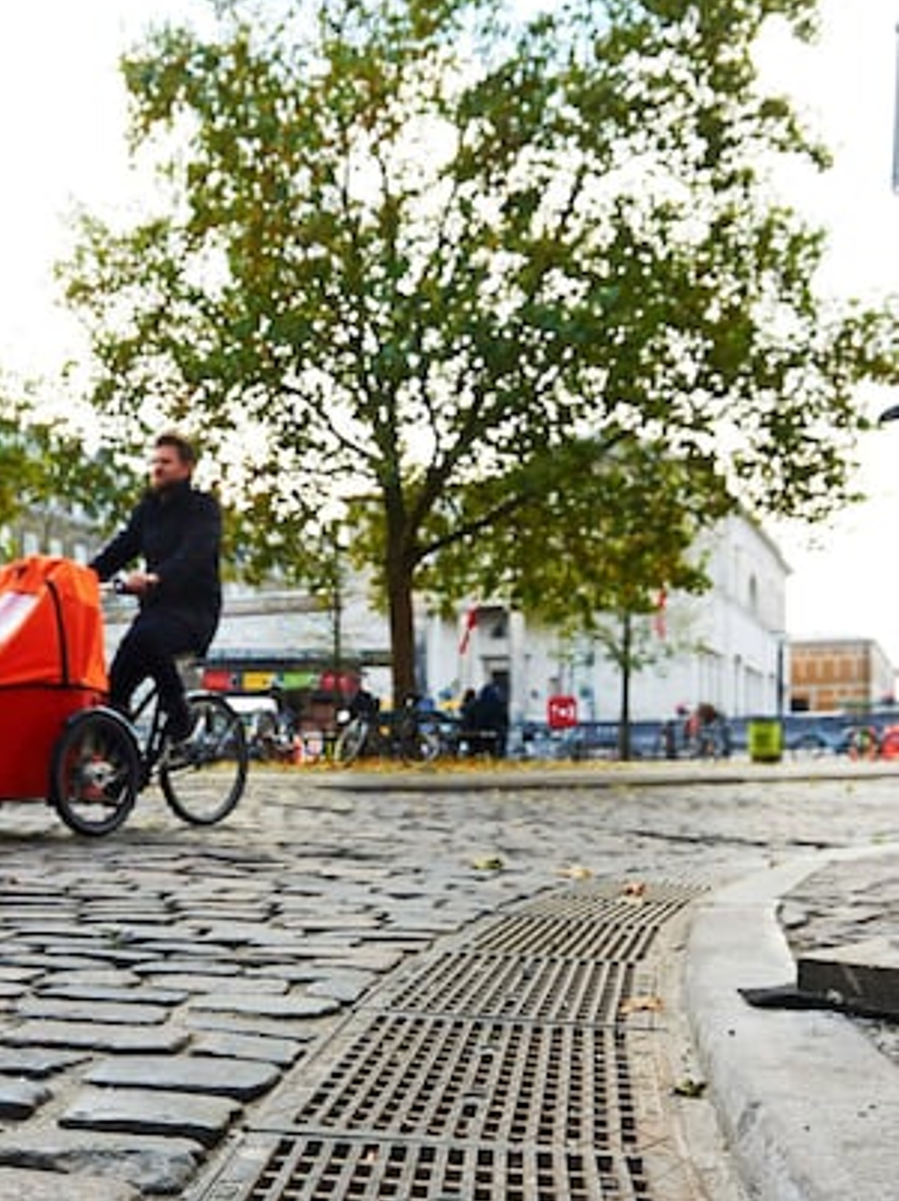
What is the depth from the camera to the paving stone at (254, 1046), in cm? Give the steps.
Edges: (191, 1043), (301, 1053)
Real size across the view ≈ 25.7 cm
Size in pixels = √((301 - 191)² + (1053 - 1043)²) = 110 px
Focal length ≈ 1500 px
Depth = focal length × real size / size in pixels = 1500 × 25.7 / 110 = 350.5 cm
